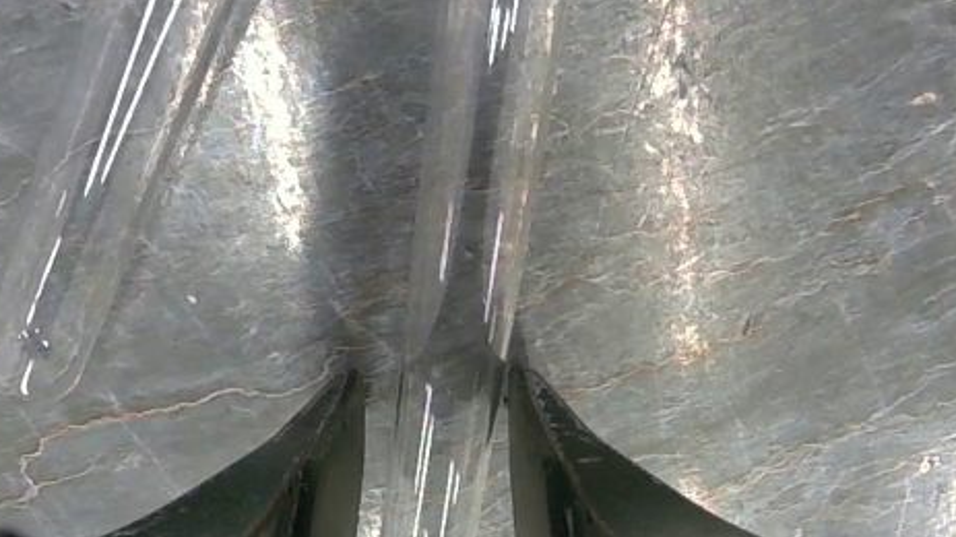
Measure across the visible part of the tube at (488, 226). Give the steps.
Actual size ~ 1.9 cm
Edge pixels: (417, 215), (527, 233)
Size in pixels = sqrt((527 - 417)**2 + (233 - 215)**2) = 111 px
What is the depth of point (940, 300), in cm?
14.4
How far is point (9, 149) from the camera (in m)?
0.134
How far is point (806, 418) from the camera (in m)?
0.154
